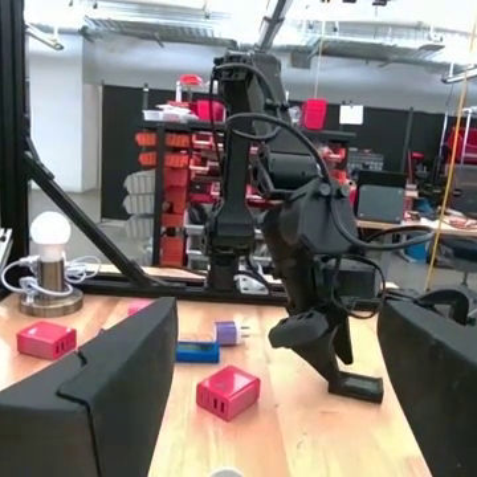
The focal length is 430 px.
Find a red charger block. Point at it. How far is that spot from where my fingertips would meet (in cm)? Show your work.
Where the fingertips would meet: at (277, 315), depth ≈ 10.9 cm
Red charger block: at (228, 390), depth ≈ 44.2 cm
Ahead = object depth - fingertip depth = 44.2 - 10.9 = 33.3 cm
Right of the fingertips ≈ -1.8 cm
Down from the fingertips ≈ 13.4 cm
Distance = sqrt(ahead^2 + right^2 + down^2) = sqrt(33.3^2 + (-1.8)^2 + 13.4^2) = 35.9 cm
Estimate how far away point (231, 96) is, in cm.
64.4
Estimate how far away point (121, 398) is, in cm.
6.9
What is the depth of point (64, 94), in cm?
505.3
